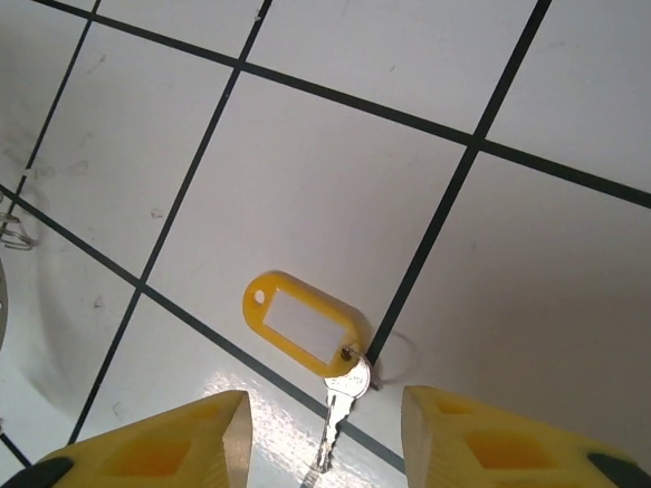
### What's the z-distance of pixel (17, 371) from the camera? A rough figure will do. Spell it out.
Two hundred five millimetres

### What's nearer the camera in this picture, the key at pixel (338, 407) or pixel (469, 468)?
Pixel (469, 468)

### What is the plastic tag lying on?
The plastic tag is lying on the white tiled floor.

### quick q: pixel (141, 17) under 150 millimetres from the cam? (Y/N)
N

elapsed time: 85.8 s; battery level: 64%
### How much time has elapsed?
The elapsed time is 85.8 s.

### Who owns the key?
I can't tell from the photo who owns the key.

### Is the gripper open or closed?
The gripper is open, with a gap between its two fingers.

